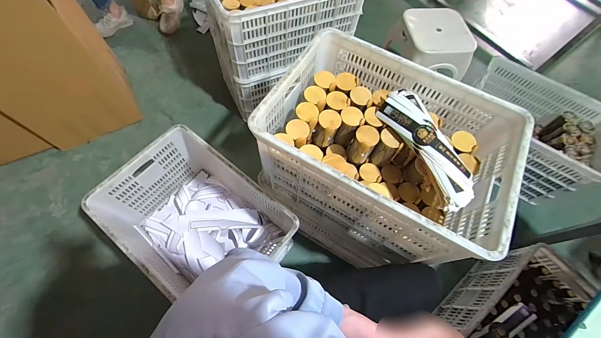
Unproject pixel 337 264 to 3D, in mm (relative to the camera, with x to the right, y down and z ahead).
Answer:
(157, 408, 1150)

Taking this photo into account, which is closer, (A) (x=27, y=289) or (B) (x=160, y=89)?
(A) (x=27, y=289)

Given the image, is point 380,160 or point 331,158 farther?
point 380,160

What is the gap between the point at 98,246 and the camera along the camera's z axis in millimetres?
1115

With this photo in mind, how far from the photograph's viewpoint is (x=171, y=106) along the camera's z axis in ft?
4.709

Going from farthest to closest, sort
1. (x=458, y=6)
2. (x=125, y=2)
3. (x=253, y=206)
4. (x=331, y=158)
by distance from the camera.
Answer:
1. (x=458, y=6)
2. (x=125, y=2)
3. (x=253, y=206)
4. (x=331, y=158)

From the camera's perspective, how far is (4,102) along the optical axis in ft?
3.366

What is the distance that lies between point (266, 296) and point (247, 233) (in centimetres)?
94.4

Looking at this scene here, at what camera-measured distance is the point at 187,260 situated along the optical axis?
1056mm

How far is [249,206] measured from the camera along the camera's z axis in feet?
4.040

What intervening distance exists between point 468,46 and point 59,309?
198.2 cm

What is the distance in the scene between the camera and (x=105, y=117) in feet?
4.225

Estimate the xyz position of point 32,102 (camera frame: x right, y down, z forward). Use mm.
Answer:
(-1103, -272, 1092)

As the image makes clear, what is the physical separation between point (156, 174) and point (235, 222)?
0.374 metres

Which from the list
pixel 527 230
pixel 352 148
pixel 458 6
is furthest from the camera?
pixel 458 6

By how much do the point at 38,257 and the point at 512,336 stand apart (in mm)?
1771

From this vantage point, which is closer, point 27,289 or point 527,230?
point 27,289

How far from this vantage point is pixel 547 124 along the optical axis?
159.1 cm

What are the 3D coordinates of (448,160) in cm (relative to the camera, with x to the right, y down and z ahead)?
(37.5, -2.1, 68.7)

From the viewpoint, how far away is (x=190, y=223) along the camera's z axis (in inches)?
44.62

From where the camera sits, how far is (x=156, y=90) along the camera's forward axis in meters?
1.474

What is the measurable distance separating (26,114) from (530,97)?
7.844 feet

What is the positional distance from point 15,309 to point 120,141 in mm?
761
